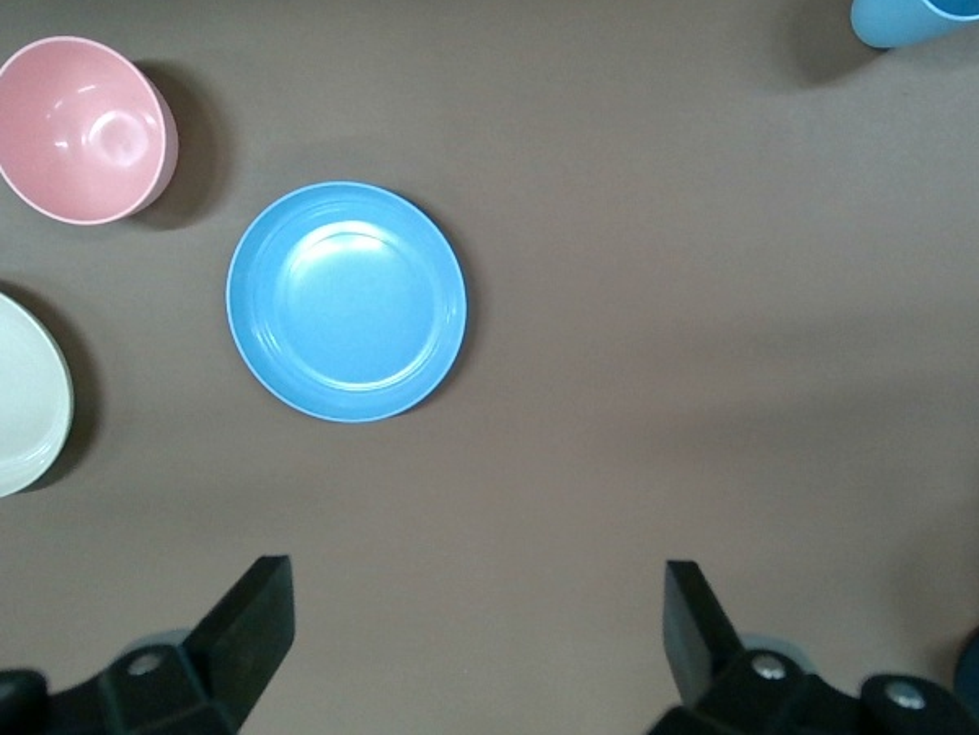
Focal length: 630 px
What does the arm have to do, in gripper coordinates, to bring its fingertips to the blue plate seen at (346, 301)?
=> 13.8 centimeters to the left / 5.4 centimeters up / 38.2 centimeters forward
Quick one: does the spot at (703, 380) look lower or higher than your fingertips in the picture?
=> higher
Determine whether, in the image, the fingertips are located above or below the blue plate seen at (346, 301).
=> below
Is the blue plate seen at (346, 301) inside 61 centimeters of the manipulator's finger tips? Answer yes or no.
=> yes
